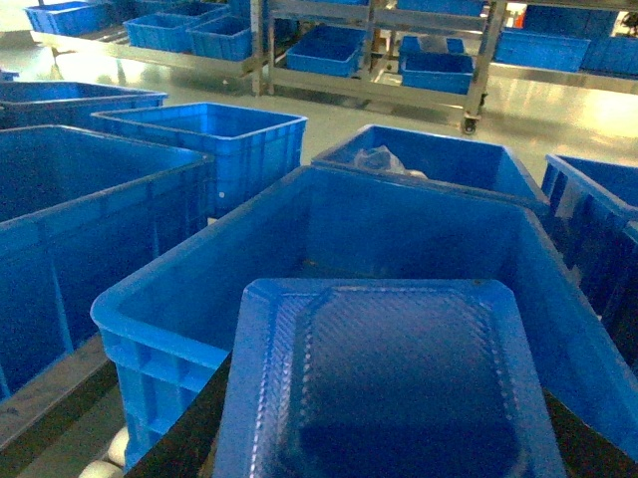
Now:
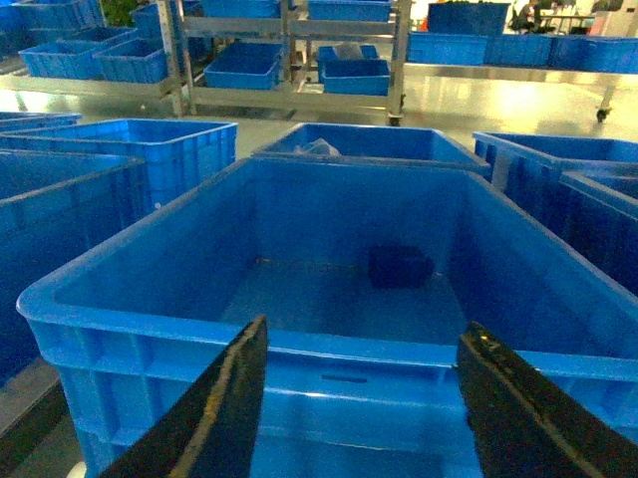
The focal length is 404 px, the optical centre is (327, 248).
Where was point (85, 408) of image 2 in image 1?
[132, 397]
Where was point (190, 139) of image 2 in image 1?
[259, 135]
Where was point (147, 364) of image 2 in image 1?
[182, 376]
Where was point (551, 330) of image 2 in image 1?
[563, 398]
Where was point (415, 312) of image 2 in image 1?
hidden
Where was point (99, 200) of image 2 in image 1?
[170, 193]
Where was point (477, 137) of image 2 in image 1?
[549, 161]
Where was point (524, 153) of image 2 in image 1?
[594, 191]
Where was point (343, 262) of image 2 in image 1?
[385, 276]
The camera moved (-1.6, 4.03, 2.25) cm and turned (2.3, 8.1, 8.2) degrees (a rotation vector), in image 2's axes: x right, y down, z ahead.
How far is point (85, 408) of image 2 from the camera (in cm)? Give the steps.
Same point in image 1: (132, 397)
Lens distortion: small
Corrected for the turn = (132, 397) rotated by (-2.3, -8.1, -8.2) degrees = (79, 462)
Parallax in y = 462 − 408 = 54 px
Pixels from centre = 462 − 248 = 214 px
Depth = (focal length × move down − pixels from centre × move ahead) / parallax = (404 × 4.03 − 214 × 2.25) / 54 = (1628.12 − 481.5) / 54 = 1146.62 / 54 = 21.2 cm
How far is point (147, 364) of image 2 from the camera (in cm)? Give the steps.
Same point in image 1: (182, 376)
Lens distortion: small
Corrected for the turn = (182, 376) rotated by (-2.3, -8.1, -8.2) degrees = (134, 428)
Parallax in y = 428 − 364 = 64 px
Pixels from centre = 428 − 248 = 180 px
Depth = (focal length × move down − pixels from centre × move ahead) / parallax = (404 × 4.03 − 180 × 2.25) / 64 = (1628.12 − 405) / 64 = 1223.12 / 64 = 19.1 cm
